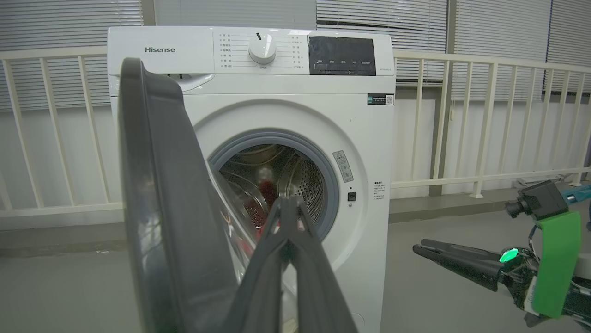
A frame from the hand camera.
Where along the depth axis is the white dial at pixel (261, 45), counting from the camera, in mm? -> about 428 millimeters
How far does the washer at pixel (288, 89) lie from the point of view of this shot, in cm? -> about 45.4 centimeters
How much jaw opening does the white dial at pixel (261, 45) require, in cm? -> about 5.0 centimeters
